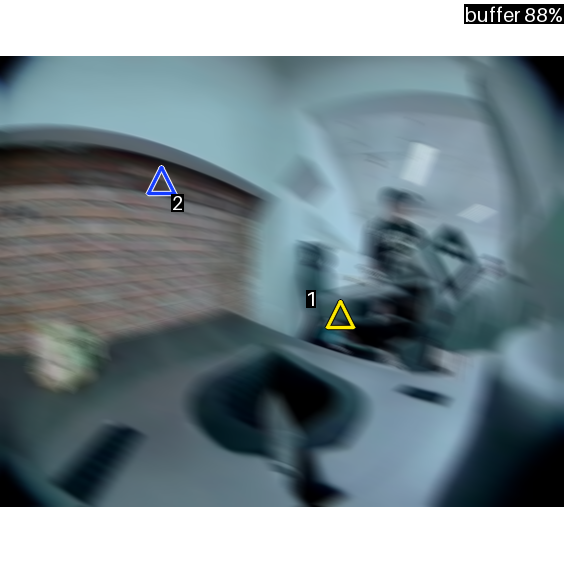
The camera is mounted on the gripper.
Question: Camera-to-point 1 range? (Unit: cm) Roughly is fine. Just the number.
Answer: 15

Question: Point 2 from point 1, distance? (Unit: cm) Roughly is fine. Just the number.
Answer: 71

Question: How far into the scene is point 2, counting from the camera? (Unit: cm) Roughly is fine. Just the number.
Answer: 38

